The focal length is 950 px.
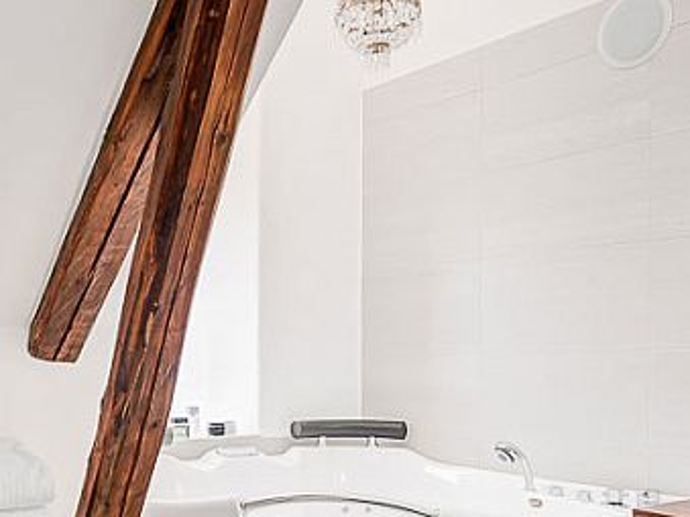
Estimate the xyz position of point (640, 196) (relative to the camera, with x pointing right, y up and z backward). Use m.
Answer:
(0.89, 0.18, -3.15)

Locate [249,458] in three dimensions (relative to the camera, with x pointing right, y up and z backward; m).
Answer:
(-0.36, -0.75, -3.45)

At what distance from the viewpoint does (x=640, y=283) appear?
10.2 ft

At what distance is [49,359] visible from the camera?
239 centimetres

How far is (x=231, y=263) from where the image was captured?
3.91m

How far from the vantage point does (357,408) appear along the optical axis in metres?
3.96

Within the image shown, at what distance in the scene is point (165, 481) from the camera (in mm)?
2869

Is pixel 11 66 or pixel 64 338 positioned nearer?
pixel 11 66

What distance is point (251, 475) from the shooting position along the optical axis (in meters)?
3.37

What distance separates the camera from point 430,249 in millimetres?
3770

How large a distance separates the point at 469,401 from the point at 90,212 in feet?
6.11

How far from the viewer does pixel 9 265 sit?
2.21 meters

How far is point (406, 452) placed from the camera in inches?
141

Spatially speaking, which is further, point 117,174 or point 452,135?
point 452,135

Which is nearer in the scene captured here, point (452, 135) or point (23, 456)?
point (23, 456)

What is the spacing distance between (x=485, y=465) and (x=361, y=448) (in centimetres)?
47

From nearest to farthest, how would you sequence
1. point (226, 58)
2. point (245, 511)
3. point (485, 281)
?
1. point (226, 58)
2. point (245, 511)
3. point (485, 281)

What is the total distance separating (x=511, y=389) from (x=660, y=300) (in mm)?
617

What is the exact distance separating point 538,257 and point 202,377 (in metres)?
1.41

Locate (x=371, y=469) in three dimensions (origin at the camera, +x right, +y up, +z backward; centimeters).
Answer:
(9, -79, -353)

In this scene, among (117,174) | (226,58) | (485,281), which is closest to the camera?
(226,58)

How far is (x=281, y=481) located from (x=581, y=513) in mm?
1137

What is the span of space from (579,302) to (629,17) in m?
0.90
